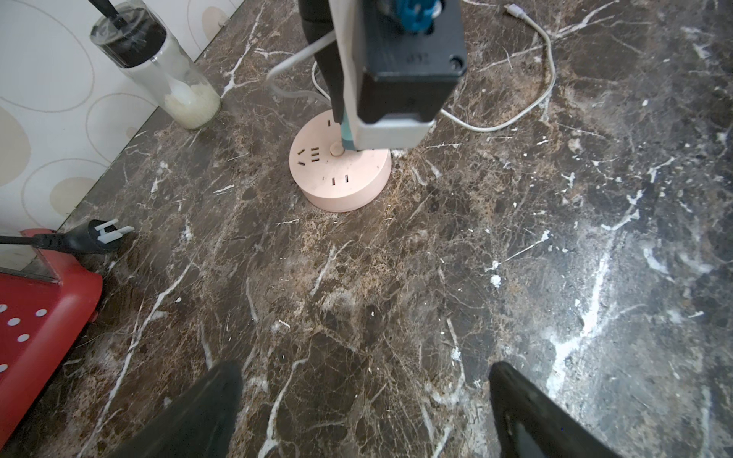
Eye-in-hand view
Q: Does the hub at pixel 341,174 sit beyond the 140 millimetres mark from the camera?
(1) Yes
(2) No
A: 1
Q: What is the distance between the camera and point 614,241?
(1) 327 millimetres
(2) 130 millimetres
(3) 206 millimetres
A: 3
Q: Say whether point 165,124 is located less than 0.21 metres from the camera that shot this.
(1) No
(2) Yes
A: 1
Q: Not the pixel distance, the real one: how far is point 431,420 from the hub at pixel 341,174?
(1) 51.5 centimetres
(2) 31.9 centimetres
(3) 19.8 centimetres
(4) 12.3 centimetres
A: 3
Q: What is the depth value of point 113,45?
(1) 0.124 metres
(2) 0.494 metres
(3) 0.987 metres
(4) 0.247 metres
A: 4
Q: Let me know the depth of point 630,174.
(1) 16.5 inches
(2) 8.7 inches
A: 2
